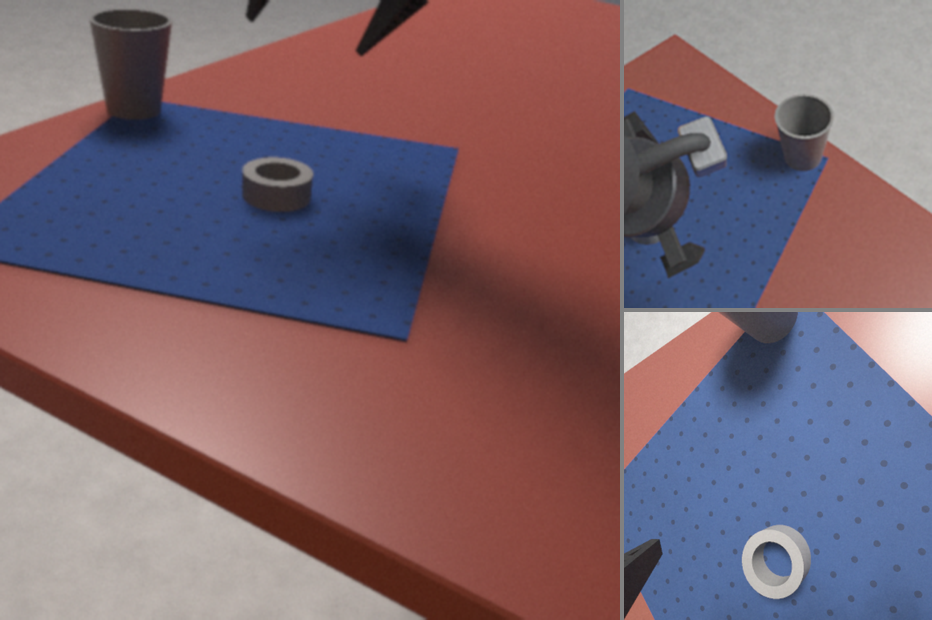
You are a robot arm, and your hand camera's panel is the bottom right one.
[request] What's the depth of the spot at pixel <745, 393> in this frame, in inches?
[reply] ~8.6 in
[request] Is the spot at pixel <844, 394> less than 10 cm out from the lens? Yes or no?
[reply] No
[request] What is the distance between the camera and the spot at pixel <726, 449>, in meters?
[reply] ~0.225 m
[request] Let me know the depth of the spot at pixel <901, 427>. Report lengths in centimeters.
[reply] ~16.9 cm
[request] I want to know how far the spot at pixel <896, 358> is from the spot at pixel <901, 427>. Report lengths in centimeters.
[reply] ~5.0 cm
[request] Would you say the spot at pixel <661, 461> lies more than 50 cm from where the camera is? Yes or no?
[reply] No
